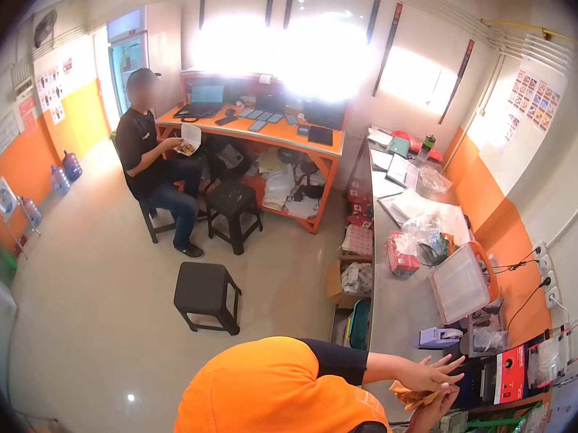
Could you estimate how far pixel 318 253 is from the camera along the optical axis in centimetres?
183.0

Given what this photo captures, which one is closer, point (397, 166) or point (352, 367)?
point (352, 367)

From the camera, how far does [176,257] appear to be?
5.022 ft

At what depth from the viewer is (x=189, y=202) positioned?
1379 mm

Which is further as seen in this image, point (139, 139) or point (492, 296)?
point (139, 139)

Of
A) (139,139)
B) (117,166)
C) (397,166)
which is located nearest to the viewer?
(139,139)

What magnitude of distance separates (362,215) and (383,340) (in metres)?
1.184

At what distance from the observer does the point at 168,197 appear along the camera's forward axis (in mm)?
1342

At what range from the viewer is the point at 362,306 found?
1.086 metres

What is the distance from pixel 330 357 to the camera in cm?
35.5

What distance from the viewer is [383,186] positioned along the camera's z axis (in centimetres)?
119.2

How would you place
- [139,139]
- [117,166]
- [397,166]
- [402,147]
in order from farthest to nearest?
[117,166] → [402,147] → [397,166] → [139,139]

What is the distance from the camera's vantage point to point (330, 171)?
1.449 meters

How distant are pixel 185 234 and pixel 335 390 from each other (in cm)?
156.5

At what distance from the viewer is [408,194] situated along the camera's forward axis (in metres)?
1.096

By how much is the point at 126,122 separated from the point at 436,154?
2255 mm

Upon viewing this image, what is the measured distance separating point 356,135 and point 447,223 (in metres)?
1.114

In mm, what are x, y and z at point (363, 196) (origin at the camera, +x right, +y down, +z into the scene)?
(702, -192, 1998)

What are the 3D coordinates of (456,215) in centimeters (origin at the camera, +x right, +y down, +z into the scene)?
(99.9, -1.1, 104.3)

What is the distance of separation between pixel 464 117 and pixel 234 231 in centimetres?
204.0

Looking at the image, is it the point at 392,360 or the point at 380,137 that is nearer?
the point at 392,360

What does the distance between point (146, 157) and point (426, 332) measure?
5.333 ft

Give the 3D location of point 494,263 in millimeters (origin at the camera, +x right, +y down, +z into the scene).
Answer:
(983, 221, 695)
